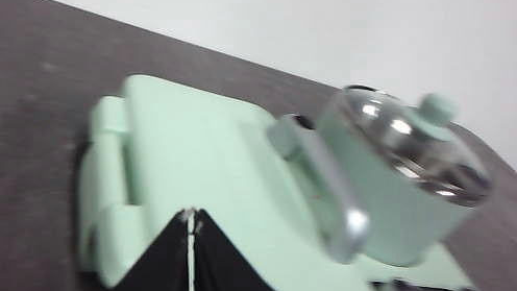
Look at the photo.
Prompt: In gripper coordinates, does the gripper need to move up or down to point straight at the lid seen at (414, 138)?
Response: down

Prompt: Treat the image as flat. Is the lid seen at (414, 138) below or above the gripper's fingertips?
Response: above

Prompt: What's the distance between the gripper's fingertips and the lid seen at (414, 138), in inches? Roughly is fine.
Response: approx 14 in

